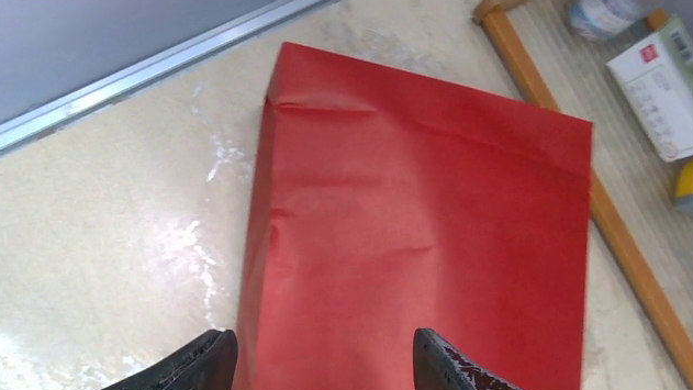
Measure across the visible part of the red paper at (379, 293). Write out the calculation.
Real span ~ 22.6 cm
Edges: (243, 280), (584, 315)
Span in the image = sqrt((584 - 243)**2 + (315 - 280)**2) = 343 px
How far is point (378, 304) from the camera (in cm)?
26.6
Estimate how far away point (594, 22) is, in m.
0.416
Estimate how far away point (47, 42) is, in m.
0.317
